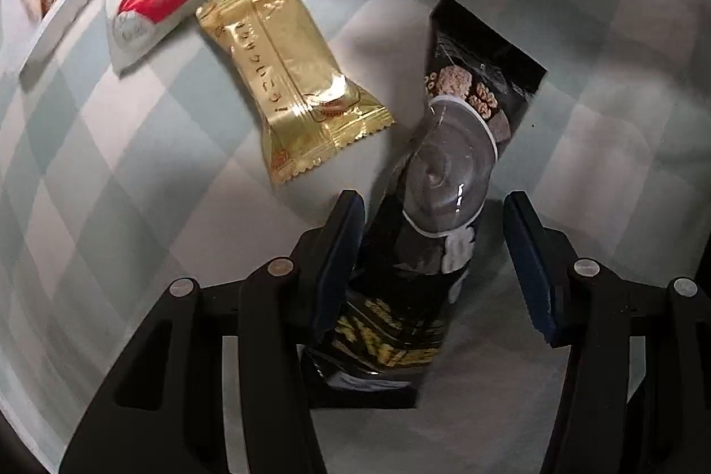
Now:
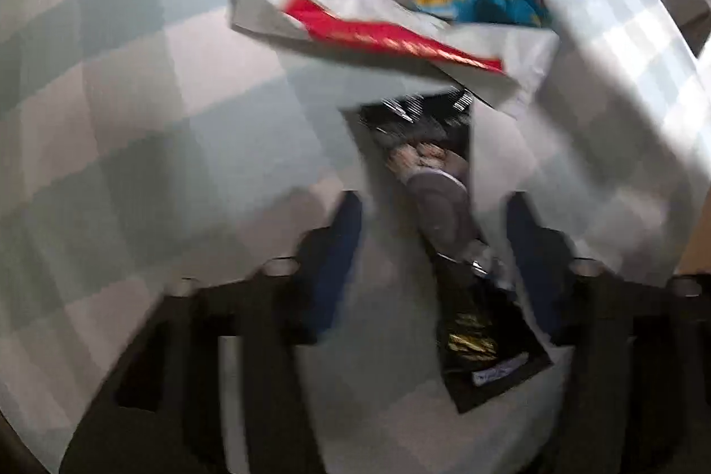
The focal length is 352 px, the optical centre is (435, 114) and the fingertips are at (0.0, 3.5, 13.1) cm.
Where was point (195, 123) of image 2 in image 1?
[118, 176]
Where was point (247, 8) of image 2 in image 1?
[114, 47]
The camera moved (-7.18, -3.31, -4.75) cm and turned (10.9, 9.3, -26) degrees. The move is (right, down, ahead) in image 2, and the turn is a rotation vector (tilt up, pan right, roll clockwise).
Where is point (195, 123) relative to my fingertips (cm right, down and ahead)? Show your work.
Same point in image 1: (118, 176)
Lens distortion: too large to triangulate
Depth ≈ 14.6 cm
Right of the camera ≈ -12.0 cm
Down from the camera ≈ 0.5 cm
From the fingertips = (right, down, depth) − fingertips = (-12.0, 0.5, 14.6) − (0.0, 3.5, 13.1) = (-12.0, -3.0, 1.5) cm
Between the fingers? no
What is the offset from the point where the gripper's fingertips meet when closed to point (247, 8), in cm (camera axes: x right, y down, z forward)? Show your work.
Same point in image 1: (114, 47)
Lens distortion: too large to triangulate
Depth ≈ 16.7 cm
Right of the camera ≈ -10.3 cm
Down from the camera ≈ -5.8 cm
From the fingertips = (right, down, depth) − fingertips = (-10.3, -5.8, 16.7) − (0.0, 3.5, 13.1) = (-10.3, -9.3, 3.6) cm
Between the fingers? no
